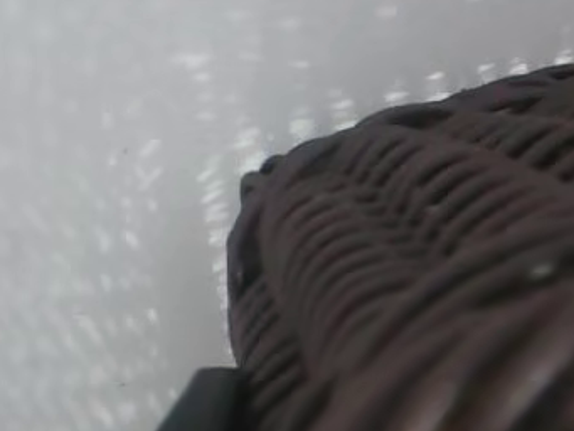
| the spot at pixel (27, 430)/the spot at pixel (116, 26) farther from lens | The spot at pixel (27, 430). |
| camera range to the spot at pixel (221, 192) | 171 millimetres. |
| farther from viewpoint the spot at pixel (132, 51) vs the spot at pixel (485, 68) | The spot at pixel (485, 68). |
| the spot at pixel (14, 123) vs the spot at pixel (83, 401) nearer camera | The spot at pixel (14, 123). |
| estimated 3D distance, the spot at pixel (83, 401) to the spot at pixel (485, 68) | 107 millimetres. |
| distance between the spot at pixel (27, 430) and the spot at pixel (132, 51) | 80 millimetres. |
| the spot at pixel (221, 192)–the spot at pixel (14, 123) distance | 41 millimetres. |
